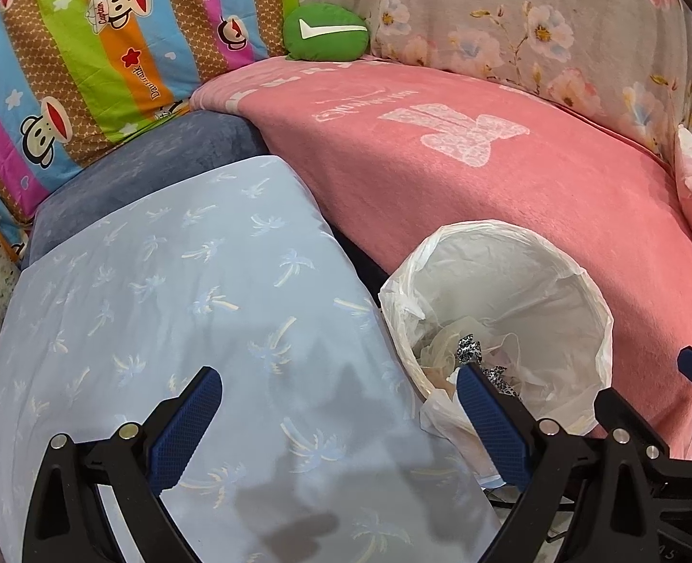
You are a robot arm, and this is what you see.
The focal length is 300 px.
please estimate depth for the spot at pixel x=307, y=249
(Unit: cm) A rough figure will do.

About 32 centimetres from the camera.

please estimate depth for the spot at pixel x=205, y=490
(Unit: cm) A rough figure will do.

About 17 centimetres from the camera.

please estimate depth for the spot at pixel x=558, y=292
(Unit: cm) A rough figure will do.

About 29 centimetres from the camera.

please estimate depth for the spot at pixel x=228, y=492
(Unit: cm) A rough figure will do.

About 17 centimetres from the camera.

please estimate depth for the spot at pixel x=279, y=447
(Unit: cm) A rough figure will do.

About 19 centimetres from the camera.

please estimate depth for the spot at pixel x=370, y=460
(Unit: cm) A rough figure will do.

About 18 centimetres from the camera.

